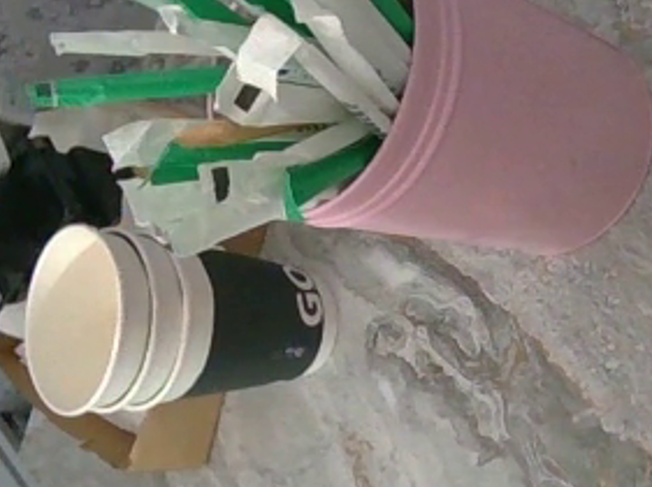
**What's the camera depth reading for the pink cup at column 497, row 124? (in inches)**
~12 inches

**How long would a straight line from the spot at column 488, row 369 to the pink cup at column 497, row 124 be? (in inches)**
~7 inches

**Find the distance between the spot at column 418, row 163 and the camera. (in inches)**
~11 inches

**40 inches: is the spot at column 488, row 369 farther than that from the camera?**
no

